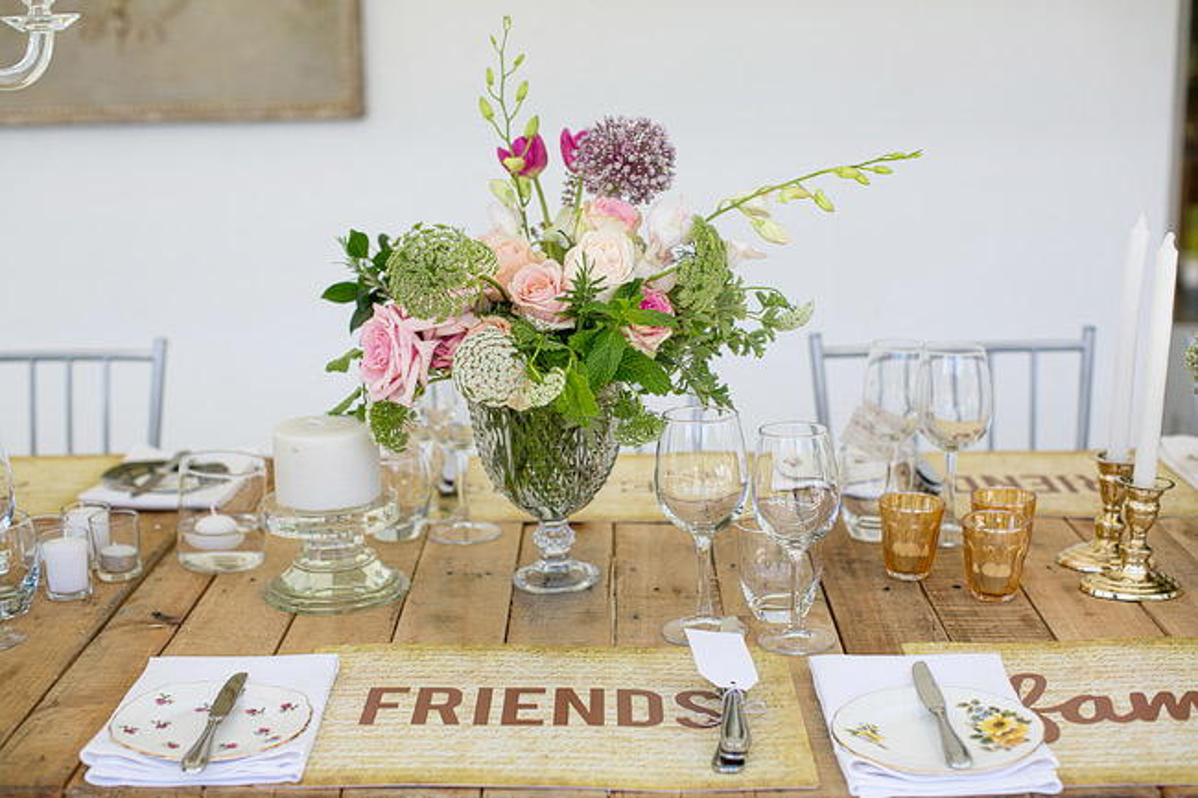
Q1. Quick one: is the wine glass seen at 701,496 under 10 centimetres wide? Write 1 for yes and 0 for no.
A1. 1

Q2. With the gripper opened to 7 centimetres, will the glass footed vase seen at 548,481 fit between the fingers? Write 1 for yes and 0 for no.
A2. 0

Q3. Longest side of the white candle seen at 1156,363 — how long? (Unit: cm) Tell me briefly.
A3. My estimate is 24 centimetres.

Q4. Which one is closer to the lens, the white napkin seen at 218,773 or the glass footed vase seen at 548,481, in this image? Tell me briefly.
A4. The white napkin is in front.

